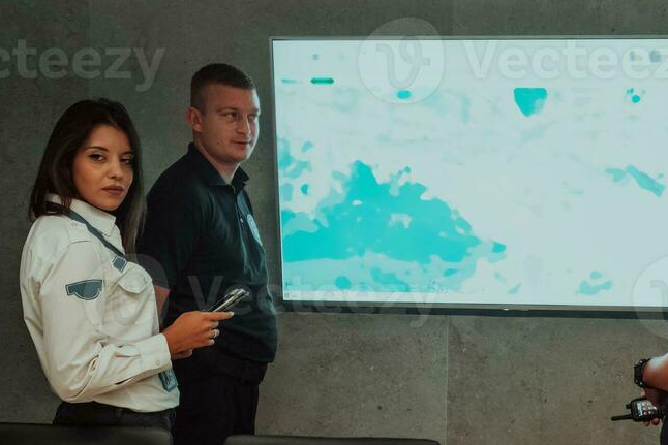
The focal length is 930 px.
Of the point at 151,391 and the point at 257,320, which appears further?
the point at 257,320

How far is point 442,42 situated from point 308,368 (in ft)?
4.91

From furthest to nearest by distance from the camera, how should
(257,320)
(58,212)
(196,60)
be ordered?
(196,60) > (257,320) > (58,212)

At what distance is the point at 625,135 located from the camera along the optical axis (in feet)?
12.2

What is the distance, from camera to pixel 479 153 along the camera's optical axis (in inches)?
152

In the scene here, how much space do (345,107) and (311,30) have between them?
1.34 feet

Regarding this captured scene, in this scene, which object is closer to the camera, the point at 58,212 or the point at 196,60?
the point at 58,212

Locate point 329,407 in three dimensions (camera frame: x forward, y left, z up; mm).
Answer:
(4064, 19, -810)

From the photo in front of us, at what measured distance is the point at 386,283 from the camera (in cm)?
393

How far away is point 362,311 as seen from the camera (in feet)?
13.1

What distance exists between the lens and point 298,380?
410cm

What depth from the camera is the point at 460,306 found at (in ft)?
12.7

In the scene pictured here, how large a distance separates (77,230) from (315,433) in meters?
1.77

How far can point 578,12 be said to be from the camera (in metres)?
3.92

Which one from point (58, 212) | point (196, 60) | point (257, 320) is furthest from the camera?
point (196, 60)

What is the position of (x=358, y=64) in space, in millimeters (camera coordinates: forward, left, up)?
(3977, -112, 646)

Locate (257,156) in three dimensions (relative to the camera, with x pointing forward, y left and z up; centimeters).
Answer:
(413, 31, 27)

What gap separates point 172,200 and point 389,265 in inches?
39.9

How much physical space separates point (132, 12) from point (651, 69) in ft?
7.31

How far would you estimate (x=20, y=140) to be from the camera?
4.38 meters

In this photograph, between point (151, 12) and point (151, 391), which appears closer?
point (151, 391)

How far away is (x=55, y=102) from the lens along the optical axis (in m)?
4.36

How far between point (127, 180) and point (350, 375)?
1.58 metres
